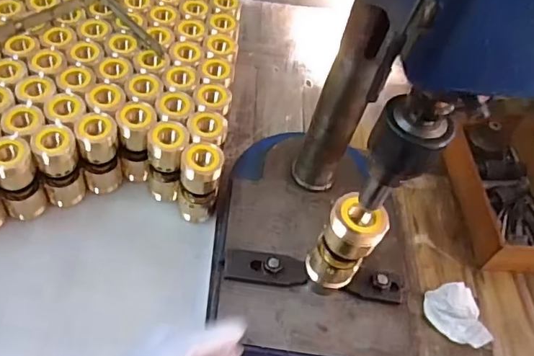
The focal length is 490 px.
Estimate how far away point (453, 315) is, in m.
0.464
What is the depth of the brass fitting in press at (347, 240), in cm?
39.9
